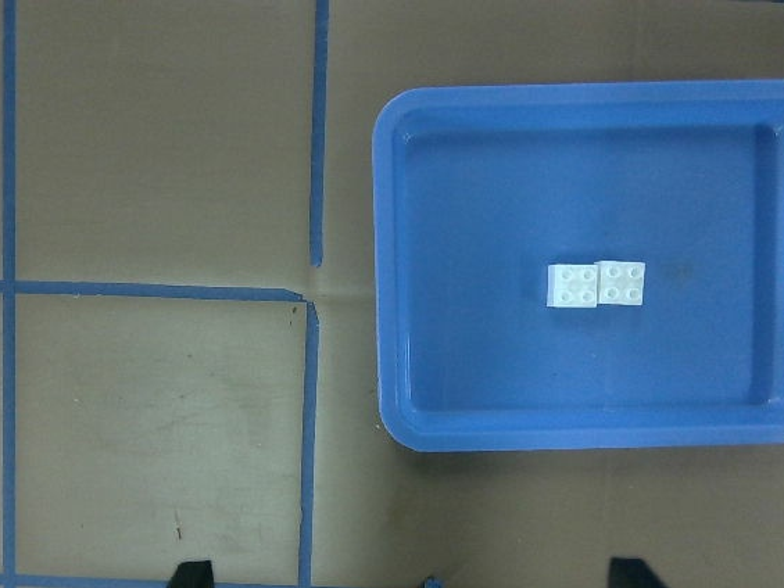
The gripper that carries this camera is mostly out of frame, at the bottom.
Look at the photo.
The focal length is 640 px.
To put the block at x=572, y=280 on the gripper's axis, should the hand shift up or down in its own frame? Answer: Up.
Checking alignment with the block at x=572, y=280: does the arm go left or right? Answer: Right.
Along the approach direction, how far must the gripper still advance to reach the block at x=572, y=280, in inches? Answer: 12.8 inches.
